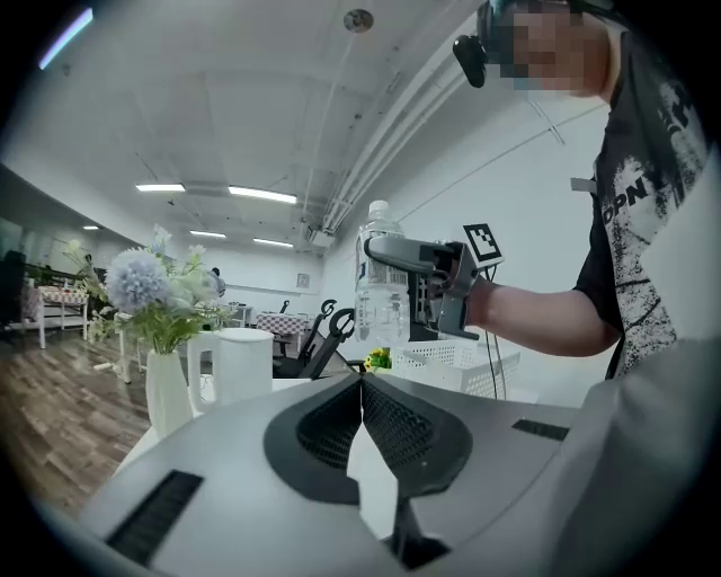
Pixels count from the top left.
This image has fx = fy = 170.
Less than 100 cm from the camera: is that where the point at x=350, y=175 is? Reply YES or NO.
NO
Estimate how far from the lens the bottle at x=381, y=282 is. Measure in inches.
approximately 7.5 in
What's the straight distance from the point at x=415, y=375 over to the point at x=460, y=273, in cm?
approximately 31.0 cm
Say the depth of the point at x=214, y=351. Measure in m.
approximately 0.274 m
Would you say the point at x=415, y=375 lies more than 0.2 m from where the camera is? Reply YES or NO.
YES
